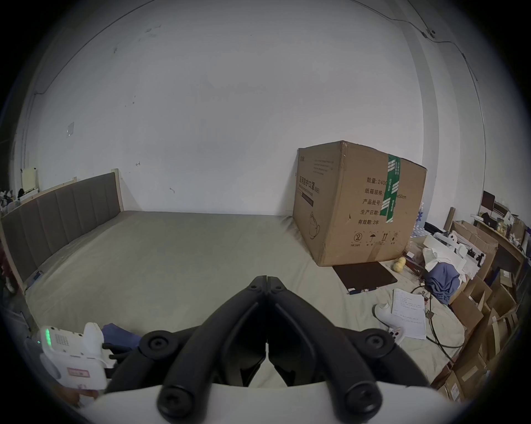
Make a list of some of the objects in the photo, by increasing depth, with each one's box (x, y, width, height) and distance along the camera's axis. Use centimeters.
- large cardboard box: [293, 141, 133, 125], 51.6 cm
- dark brown flat board: [333, 262, 64, 32], 52.1 cm

